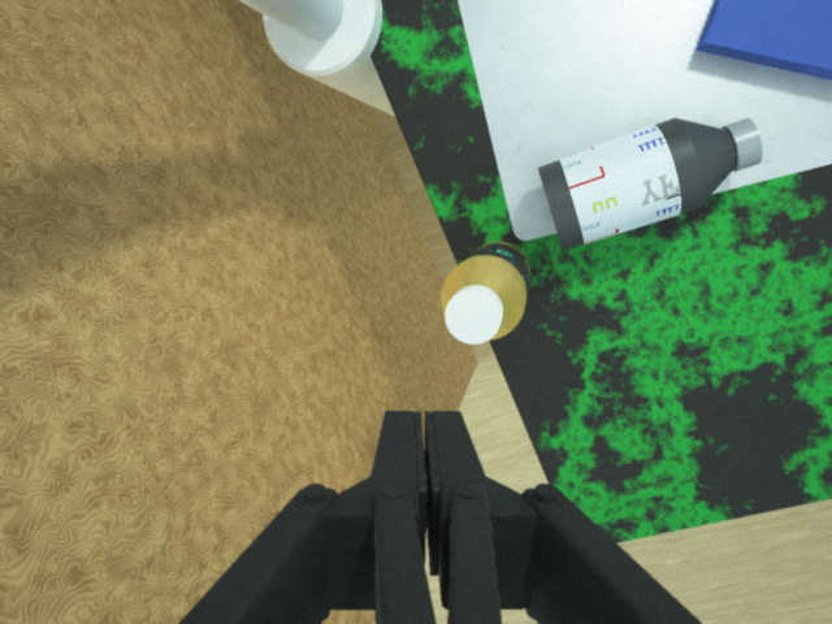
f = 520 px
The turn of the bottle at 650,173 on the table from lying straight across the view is 20°.
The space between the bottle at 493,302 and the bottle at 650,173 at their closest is 0.027 m.
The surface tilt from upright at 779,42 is 90°.
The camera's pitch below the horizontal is 71°.
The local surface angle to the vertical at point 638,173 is 81°.
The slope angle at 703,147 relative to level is 37°.
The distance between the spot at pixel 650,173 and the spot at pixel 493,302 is 0.138 m.
